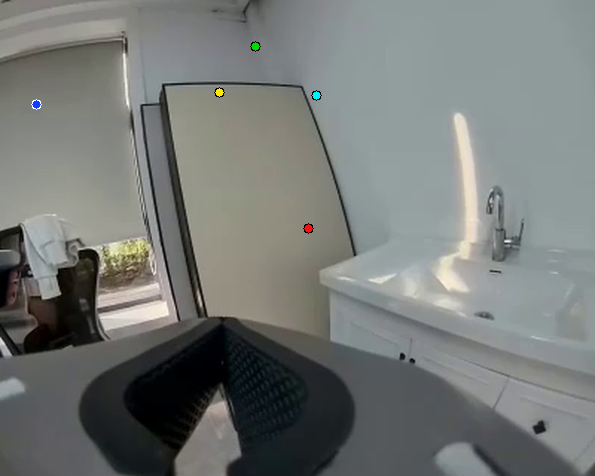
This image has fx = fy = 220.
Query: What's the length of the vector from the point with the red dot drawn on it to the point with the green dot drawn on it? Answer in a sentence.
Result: The straight-line distance between the point with the red dot drawn on it and the point with the green dot drawn on it is 5.2 feet.
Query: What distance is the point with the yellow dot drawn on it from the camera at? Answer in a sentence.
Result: The camera sees the point with the yellow dot drawn on it at a depth of 3.3 feet.
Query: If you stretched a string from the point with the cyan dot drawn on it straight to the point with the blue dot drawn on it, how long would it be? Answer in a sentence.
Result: The 3D distance between the point with the cyan dot drawn on it and the point with the blue dot drawn on it comes to 6.7 feet.
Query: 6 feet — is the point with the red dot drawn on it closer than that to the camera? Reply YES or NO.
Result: YES
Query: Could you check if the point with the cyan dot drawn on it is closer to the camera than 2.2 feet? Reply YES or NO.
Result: NO
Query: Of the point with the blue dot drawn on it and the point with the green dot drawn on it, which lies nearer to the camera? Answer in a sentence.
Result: Of the two, the point with the blue dot drawn on it and the point with the green dot drawn on it, the one nearest the camera is the point with the blue dot drawn on it.
